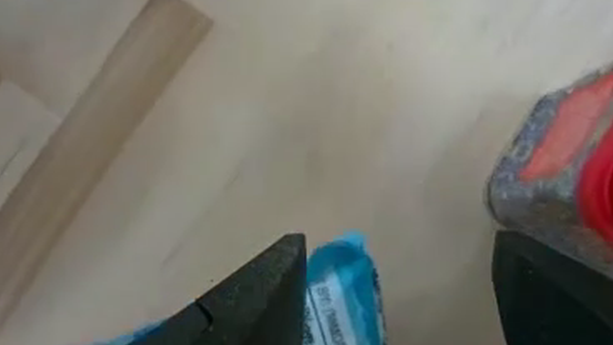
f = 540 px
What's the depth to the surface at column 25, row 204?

0.179 m

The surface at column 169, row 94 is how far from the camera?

0.176 m

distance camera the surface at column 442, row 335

0.165 m

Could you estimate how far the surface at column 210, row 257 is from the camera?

0.173 m

